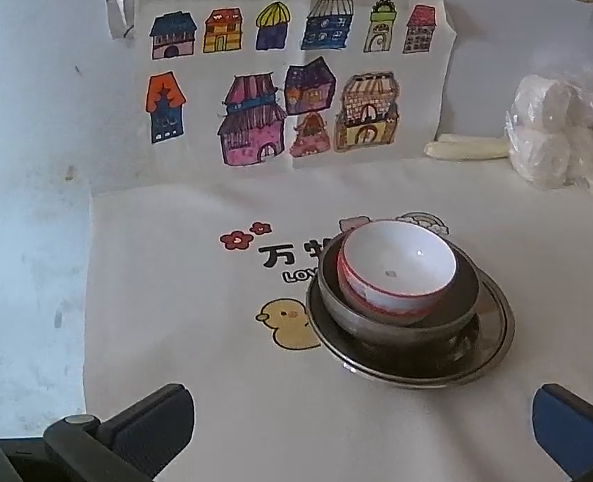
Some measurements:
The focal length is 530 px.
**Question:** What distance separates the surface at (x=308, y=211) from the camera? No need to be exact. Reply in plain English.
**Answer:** The distance between the lens and the surface at (x=308, y=211) is 58 cm.

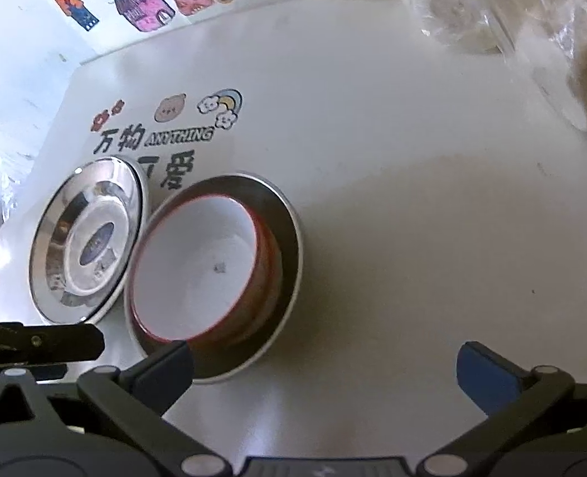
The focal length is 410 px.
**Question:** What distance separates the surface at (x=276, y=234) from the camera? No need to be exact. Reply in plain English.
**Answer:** The distance between the lens and the surface at (x=276, y=234) is 22 cm.

